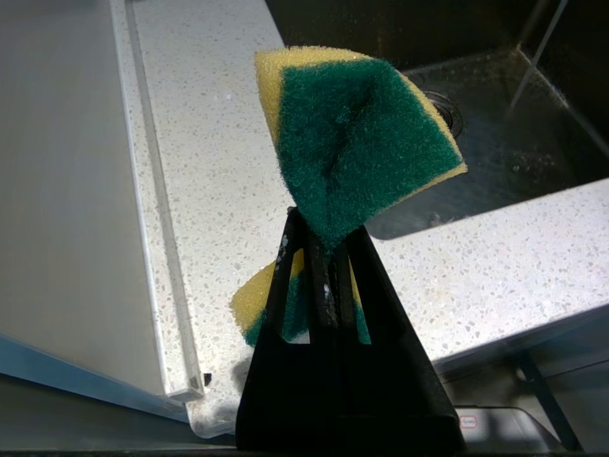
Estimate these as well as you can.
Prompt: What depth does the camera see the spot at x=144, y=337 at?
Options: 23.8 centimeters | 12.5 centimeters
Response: 23.8 centimeters

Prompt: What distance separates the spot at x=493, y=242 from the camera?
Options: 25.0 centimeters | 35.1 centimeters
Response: 35.1 centimeters

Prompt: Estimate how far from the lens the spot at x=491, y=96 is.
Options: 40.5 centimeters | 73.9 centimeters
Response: 73.9 centimeters

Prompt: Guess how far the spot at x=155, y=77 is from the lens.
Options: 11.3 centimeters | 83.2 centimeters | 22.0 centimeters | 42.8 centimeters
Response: 42.8 centimeters

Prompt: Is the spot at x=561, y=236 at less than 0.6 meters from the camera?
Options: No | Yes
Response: Yes

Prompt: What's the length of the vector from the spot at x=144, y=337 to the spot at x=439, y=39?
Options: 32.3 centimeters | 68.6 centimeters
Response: 68.6 centimeters

